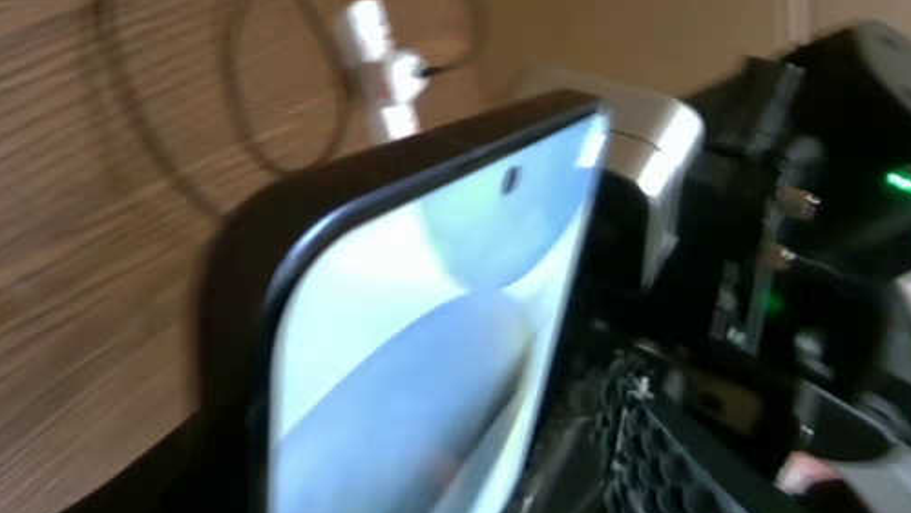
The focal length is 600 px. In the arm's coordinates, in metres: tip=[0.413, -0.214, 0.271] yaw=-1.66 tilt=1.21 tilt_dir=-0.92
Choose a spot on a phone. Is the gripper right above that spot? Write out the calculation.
Phone: at (402, 251)
Where the gripper would land: left of the picture
Gap right in the picture ≈ -0.042 m (measured in the arm's xy plane; from this camera angle, the point appears right of the landing spot)
Gap up in the picture ≈ 0.018 m
Picture right, in the arm's axes = (cos(yaw), sin(yaw)) = (cos(-1.66), sin(-1.66)) = (-0.089, -0.996)
Picture up, in the arm's axes = (-sin(yaw), cos(yaw)) = (0.996, -0.089)
Move = gap right × picture right + gap up × picture up = -0.042 × (-0.089, -0.996) + 0.018 × (0.996, -0.089) = (0.022, 0.040) m
Target = tip + move = (0.413, -0.214) + (0.022, 0.040) = (0.435, -0.174) m
Distance to move = √(0.022² + 0.040²) = 0.046 m
Lined up (within 0.02 m)? 0.046 ≥ 0.02, so no
